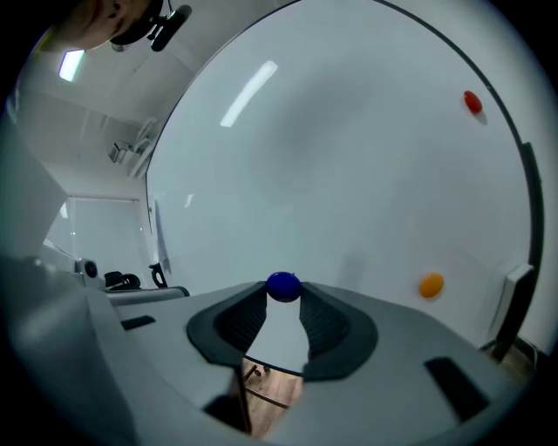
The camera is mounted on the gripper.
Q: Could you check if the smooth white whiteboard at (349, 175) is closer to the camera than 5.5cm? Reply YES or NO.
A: NO
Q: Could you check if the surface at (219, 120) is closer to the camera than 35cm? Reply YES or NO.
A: YES
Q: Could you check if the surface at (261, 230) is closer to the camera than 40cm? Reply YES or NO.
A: YES
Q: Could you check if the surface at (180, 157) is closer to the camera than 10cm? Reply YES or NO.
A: NO
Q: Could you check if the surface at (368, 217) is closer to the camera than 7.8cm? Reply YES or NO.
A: NO
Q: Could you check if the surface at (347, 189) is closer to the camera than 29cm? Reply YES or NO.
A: YES
